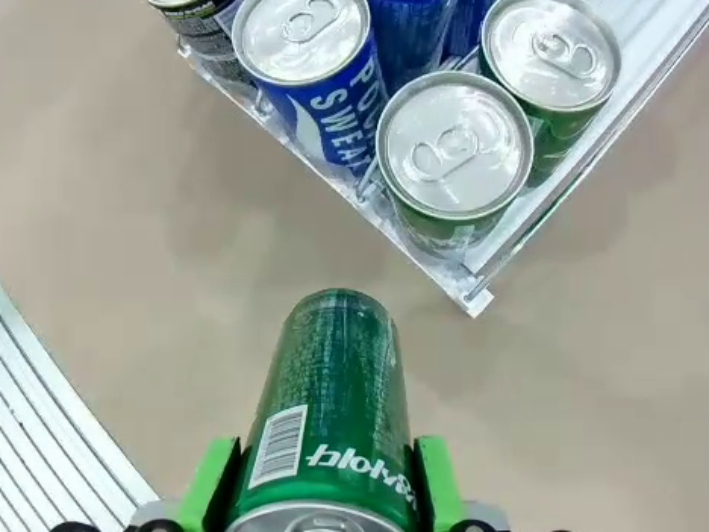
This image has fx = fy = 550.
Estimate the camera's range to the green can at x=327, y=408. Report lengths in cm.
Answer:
It's roughly 12.7 centimeters from the lens.
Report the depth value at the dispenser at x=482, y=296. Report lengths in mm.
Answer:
Depth: 290 millimeters.
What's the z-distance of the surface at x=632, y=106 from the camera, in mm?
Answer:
Looks like 294 millimeters.
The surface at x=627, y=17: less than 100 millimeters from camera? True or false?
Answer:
false
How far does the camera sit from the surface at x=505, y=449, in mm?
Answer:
The surface at x=505, y=449 sits about 297 millimeters away.
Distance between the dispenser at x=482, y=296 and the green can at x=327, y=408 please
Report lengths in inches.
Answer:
I'd say 7.1 inches.
